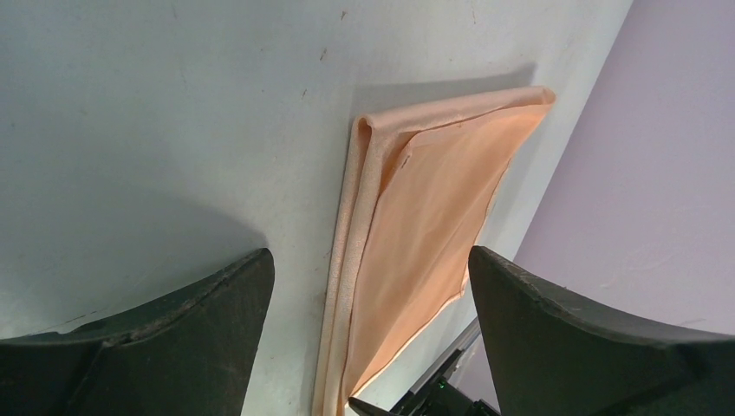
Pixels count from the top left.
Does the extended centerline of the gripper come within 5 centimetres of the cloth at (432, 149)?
yes
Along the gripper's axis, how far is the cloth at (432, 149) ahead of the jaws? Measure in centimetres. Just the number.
7.6
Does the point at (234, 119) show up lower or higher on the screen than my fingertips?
higher
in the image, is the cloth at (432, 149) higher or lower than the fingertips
higher
